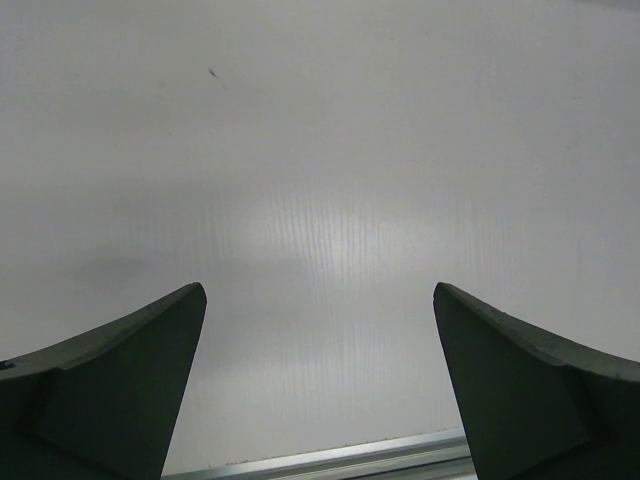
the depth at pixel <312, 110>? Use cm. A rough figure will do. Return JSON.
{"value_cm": 28}
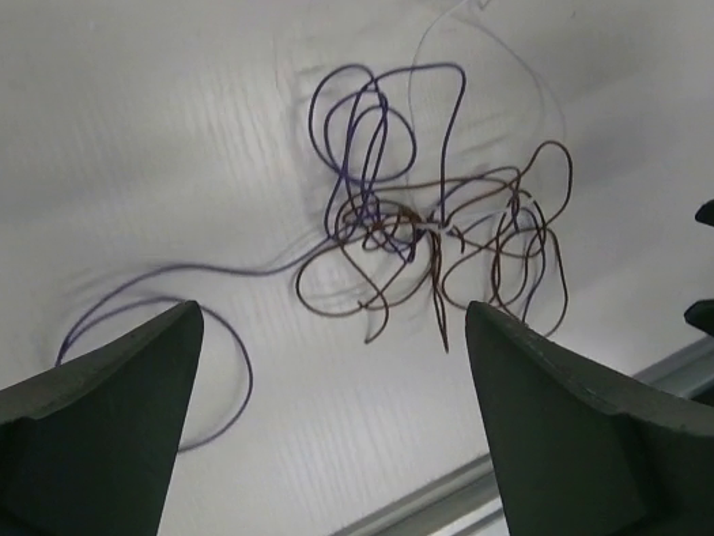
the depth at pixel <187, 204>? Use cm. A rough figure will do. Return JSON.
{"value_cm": 25}
